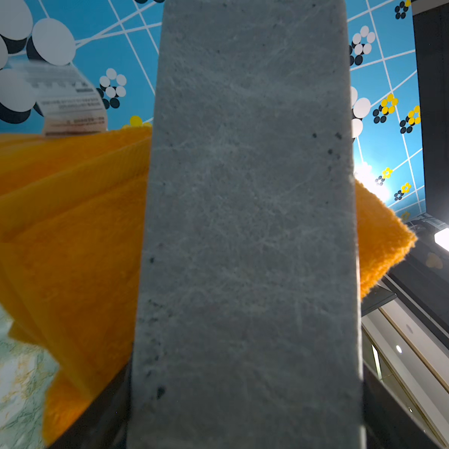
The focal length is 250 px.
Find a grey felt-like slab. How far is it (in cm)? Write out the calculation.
Position in the image: (212, 323)
Edge pixels: (145, 227), (355, 227)
Size in pixels = 355 − 145 = 210 px
Actual size ≈ 6.4 cm
Distance from the camera = focal length × actual size / size in pixels = 250 × 6.4 / 210 = 7.6 cm
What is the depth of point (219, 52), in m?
0.087
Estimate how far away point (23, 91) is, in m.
0.522
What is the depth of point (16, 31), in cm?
48.8
